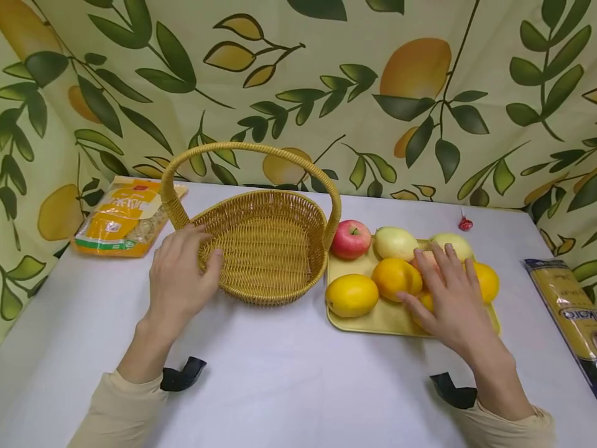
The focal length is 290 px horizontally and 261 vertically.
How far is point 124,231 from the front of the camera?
0.551 metres

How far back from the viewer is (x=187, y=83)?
48.1 centimetres

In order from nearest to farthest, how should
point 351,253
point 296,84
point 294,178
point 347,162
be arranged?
1. point 296,84
2. point 351,253
3. point 347,162
4. point 294,178

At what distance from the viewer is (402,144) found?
0.564 meters

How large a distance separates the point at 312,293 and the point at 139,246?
33.6cm

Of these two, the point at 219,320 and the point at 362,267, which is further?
the point at 362,267

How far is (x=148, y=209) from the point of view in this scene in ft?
1.891

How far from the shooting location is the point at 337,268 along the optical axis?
56.5 cm

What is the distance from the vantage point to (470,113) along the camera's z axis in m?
0.504

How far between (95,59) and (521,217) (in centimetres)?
92.5

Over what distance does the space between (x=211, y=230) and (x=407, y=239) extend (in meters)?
0.378

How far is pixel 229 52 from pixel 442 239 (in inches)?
19.81

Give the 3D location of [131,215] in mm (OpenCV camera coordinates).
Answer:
(-328, -18, 568)

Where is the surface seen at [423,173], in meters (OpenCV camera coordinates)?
(0.275, -0.123, 0.629)

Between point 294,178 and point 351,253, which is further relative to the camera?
point 294,178

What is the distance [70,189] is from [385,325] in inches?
24.21

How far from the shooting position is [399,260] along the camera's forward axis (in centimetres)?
50.2

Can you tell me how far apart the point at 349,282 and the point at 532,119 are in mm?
452

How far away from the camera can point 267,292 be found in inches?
20.07

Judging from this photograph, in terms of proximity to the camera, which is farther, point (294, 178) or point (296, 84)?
point (294, 178)

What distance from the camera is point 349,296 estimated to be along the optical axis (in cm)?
45.4

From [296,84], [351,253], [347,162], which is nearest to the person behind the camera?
[296,84]

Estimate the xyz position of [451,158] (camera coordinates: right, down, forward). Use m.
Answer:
(0.315, -0.150, 0.588)
